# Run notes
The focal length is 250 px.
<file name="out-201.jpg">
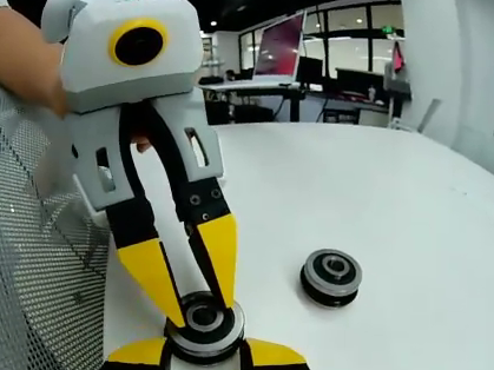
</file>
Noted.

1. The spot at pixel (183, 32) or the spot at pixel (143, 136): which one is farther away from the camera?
The spot at pixel (143, 136).
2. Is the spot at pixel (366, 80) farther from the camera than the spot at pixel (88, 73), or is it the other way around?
The spot at pixel (366, 80).
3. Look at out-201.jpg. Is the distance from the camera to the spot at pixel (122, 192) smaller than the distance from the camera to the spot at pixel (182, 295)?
Yep.
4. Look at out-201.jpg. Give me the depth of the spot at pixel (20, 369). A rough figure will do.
6 centimeters.
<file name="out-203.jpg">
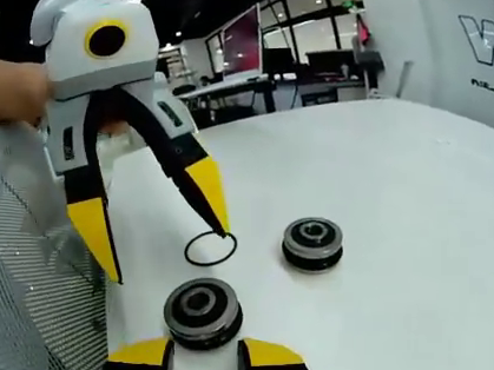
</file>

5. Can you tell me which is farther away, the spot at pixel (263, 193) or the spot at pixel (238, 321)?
The spot at pixel (263, 193).
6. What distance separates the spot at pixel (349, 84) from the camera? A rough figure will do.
204 centimeters.
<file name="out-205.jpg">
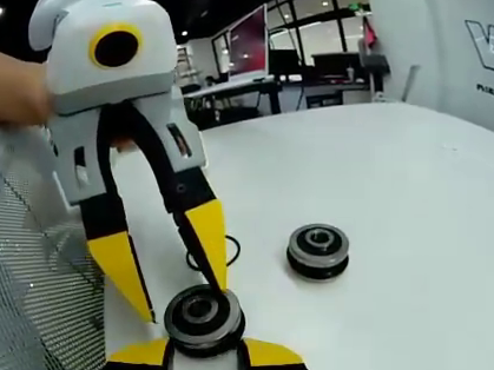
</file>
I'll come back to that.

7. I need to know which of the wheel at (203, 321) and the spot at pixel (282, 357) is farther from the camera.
The wheel at (203, 321).
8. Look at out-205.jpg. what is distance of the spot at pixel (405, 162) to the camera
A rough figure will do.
32 centimeters.
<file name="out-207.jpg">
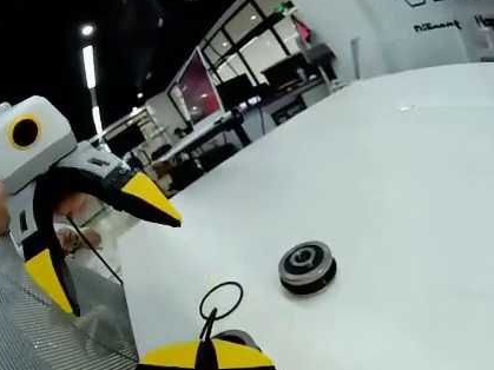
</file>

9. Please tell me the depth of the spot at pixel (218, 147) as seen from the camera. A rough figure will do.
254 centimeters.
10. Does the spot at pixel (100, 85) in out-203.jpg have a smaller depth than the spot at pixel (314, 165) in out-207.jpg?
Yep.
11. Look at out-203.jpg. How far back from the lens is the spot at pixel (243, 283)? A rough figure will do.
16 centimeters.
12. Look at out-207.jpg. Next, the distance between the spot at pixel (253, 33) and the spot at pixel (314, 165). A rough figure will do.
370 centimeters.
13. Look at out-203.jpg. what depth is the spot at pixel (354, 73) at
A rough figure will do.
224 centimeters.
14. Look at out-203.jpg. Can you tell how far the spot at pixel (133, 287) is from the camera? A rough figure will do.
16 centimeters.
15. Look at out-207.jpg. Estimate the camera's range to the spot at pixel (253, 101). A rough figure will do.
258 centimeters.
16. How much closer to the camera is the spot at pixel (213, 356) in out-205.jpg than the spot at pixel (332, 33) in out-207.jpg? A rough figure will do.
178 centimeters.
